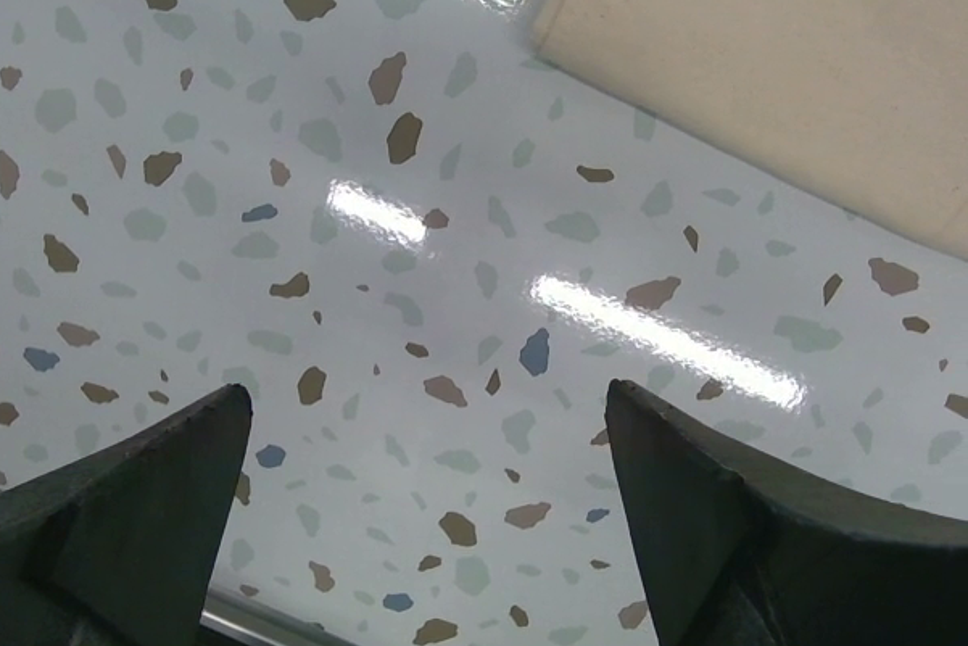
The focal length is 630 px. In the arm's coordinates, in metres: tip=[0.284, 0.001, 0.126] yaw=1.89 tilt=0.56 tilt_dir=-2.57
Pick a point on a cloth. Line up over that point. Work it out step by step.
Cloth: at (791, 29)
Where the gripper would land: (482, 267)
Gap right in the picture ≈ 0.107 m
Gap up in the picture ≈ 0.090 m
Picture right, in the arm's axes = (cos(yaw), sin(yaw)) = (cos(1.89), sin(1.89)) = (-0.314, 0.949)
Picture up, in the arm's axes = (-sin(yaw), cos(yaw)) = (-0.949, -0.314)
Move = gap right × picture right + gap up × picture up = 0.107 × (-0.314, 0.949) + 0.090 × (-0.949, -0.314) = (-0.119, 0.073) m
New position = tip + move = (0.284, 0.001) + (-0.119, 0.073) = (0.165, 0.074) m
Distance to move = √((-0.119)² + 0.073²) = 0.140 m
Lined up to begin with (within 0.02 m)? 0.140 ≥ 0.02, so no
